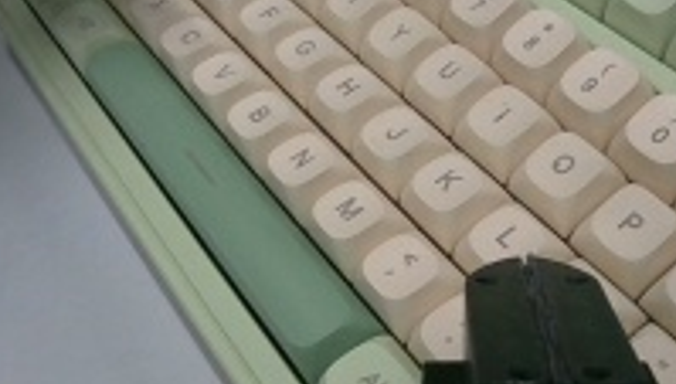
1. Give the depth of the point at [259, 164] relative to the camera. No need to be exact. Use a full sentence.
Judging by eye, the point at [259, 164] is 7 inches from the camera.
2. Compare the depth of the point at [592, 222] and the point at [596, 324]; which is closer to the camera? Use a full sentence.
Between the point at [592, 222] and the point at [596, 324], the lens is nearest to the point at [596, 324].
3. How far is the point at [259, 164] from the point at [351, 117]? No need to be exact. Use a full sentence.
A string stretched from the point at [259, 164] to the point at [351, 117] would measure 1 inch.
4. checking depth order, the point at [107, 103] or the point at [351, 117] nearer the camera? Use a full sentence.
Of the point at [107, 103] and the point at [351, 117], nearest the camera position is the point at [351, 117].
5. The point at [477, 219] closer than the point at [154, 208]? (Y/N)
Y
